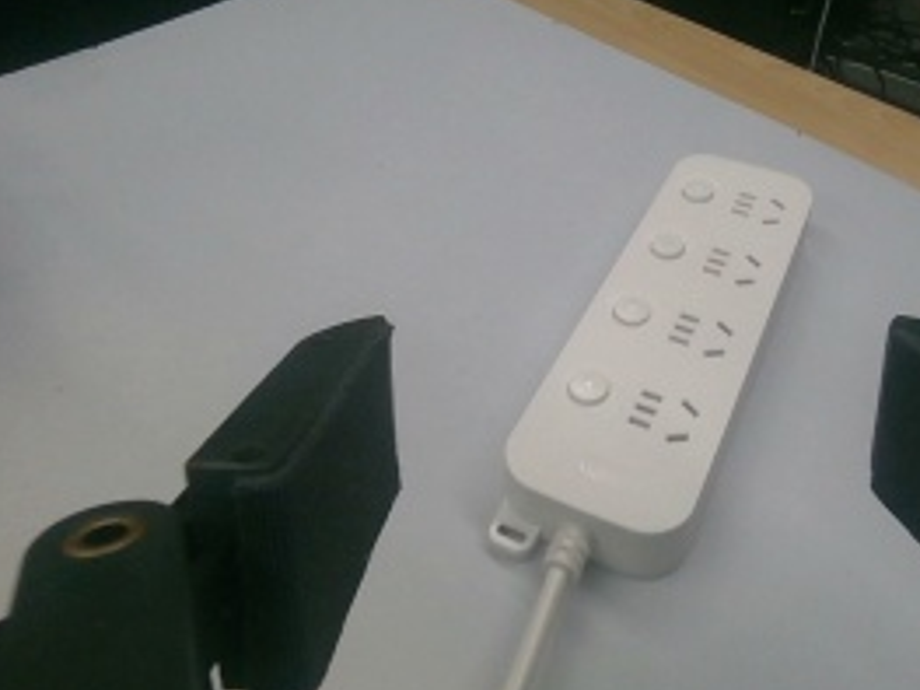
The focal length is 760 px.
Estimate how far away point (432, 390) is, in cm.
31.5
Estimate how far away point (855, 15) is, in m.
1.950
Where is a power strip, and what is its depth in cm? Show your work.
Location: (617, 436)
Opposite edges: (571, 337), (739, 397)
Apparent size = √((739 − 571)² + (397 − 337)²) = 178 px
Real size ≈ 6.6 cm
Depth = focal length × real size ÷ apparent size = 760 × 6.6 ÷ 178 = 28.2 cm
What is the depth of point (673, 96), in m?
0.469
